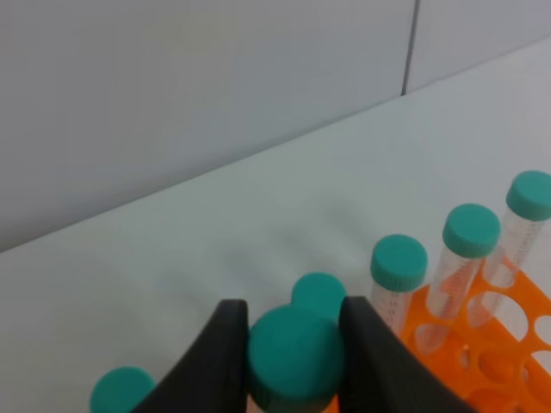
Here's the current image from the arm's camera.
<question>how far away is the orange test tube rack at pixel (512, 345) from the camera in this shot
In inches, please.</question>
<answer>9.4</answer>
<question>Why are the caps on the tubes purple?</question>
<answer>They're teal green, not purple.</answer>
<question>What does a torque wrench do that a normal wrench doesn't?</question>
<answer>It lets you tighten a fastener to a set torque.</answer>
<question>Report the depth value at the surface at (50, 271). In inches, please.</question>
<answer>12.3</answer>
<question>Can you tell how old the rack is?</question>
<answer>No, a photo doesn't show the rack's age.</answer>
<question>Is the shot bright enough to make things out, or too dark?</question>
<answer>Bright enough</answer>
